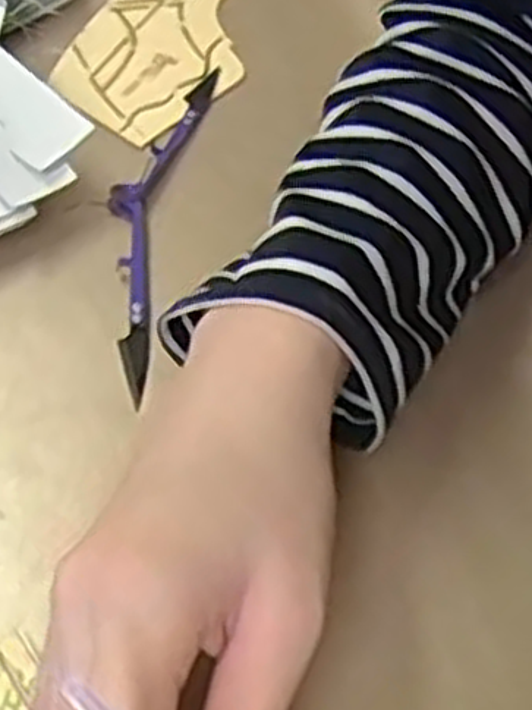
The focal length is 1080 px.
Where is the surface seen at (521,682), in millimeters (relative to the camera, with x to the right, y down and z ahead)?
(73, 95, 341)

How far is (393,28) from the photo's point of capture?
0.396 metres

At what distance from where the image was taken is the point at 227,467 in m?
0.281

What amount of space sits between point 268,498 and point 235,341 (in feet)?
0.190

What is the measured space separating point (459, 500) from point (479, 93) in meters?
0.139

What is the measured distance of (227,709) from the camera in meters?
0.268

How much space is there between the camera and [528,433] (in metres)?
0.385

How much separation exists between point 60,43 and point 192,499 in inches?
12.17

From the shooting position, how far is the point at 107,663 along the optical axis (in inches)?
9.64

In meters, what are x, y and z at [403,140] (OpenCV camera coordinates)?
(0.046, -0.072, 0.363)

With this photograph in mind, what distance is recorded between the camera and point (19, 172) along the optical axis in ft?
1.355

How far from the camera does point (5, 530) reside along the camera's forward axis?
35.7 cm

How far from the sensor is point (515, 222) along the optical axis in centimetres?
39.4

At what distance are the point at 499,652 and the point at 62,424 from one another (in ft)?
0.516

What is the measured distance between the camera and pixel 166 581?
256 mm

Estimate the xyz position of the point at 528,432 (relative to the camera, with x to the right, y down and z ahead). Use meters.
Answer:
(0.088, 0.025, 0.385)

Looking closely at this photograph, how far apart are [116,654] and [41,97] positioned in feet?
0.847
